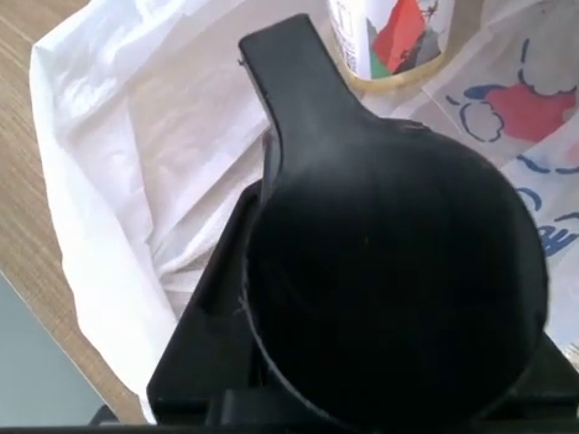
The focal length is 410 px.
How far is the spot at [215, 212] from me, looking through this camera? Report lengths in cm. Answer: Estimated at 22.1 cm.
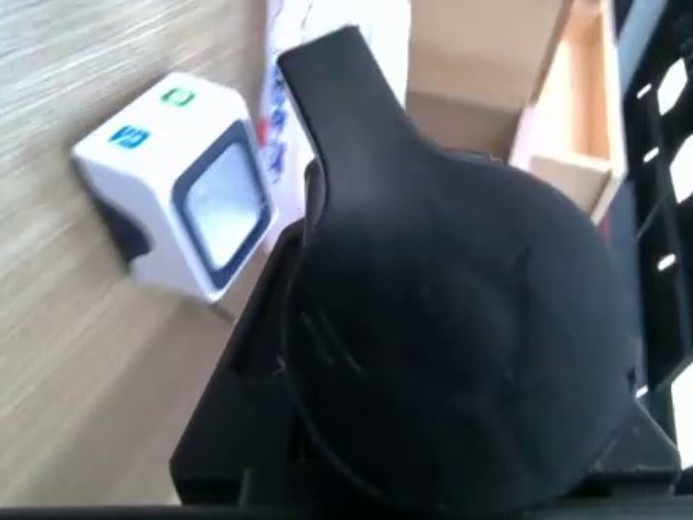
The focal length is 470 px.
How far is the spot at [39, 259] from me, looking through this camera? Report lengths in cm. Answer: Estimated at 25.8 cm.
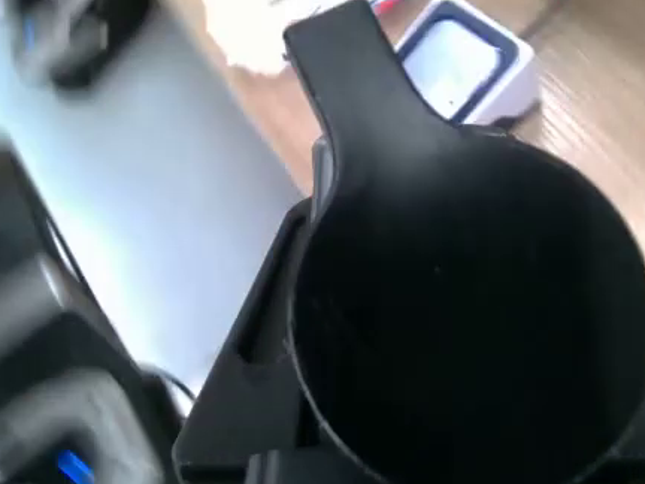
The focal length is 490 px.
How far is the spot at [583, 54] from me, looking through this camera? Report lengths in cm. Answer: Estimated at 38.2 cm.
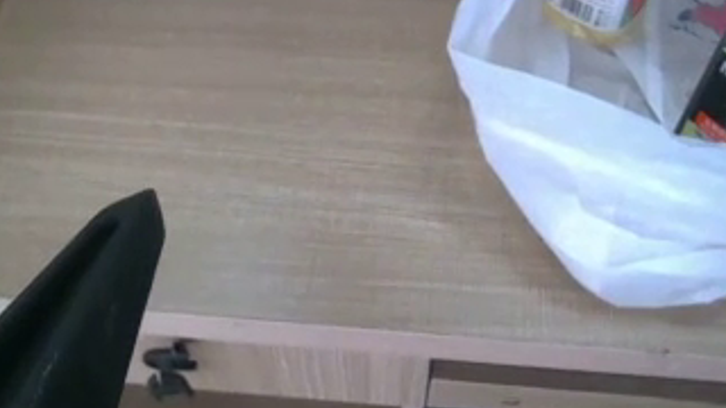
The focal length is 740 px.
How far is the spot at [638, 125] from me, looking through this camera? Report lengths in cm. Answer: Estimated at 34.9 cm.
